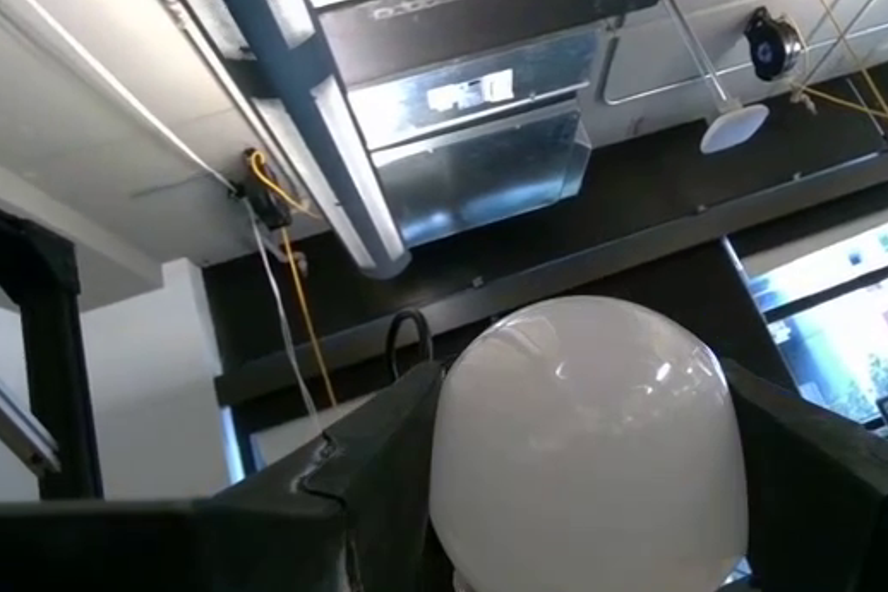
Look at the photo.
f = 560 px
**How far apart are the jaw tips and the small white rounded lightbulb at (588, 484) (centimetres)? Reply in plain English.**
That's about 2.8cm.

